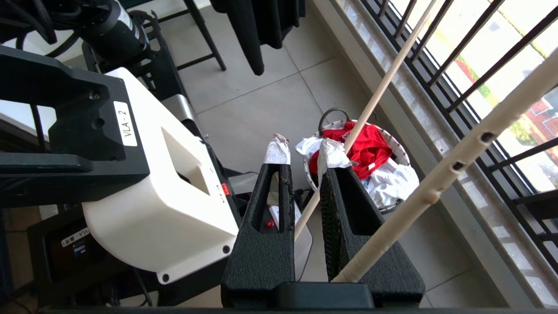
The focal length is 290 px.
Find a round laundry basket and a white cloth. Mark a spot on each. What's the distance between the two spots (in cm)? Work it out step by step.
Round laundry basket: pixel (402, 157), depth ~ 99.9 cm
White cloth: pixel (308, 145), depth ~ 103.2 cm
Difference in the image plane ~ 32.8 cm
Depth difference = 103.2 - 99.9 = 3.3 cm
Total distance = sqrt(difference in the image plane**2 + depth difference**2) = sqrt(32.8**2 + 3.3**2) = 33.0 cm
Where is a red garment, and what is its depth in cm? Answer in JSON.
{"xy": [371, 151], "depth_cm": 99.8}
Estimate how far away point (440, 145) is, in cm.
106.3
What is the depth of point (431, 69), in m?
1.094
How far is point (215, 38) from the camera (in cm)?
165.7
